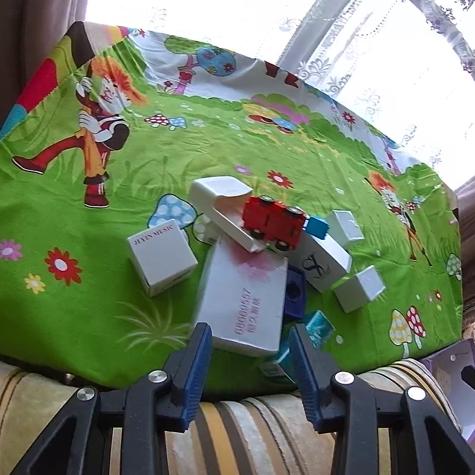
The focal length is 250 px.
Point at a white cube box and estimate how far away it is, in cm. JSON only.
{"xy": [162, 257], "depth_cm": 17.0}
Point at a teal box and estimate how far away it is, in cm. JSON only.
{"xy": [318, 326], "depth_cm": 20.9}
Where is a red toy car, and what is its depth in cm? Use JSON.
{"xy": [274, 223], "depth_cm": 21.0}
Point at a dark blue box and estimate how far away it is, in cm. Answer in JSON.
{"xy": [296, 294], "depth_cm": 22.7}
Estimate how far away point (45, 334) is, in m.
0.13
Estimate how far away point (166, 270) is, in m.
0.17
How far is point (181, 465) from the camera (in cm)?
10.1
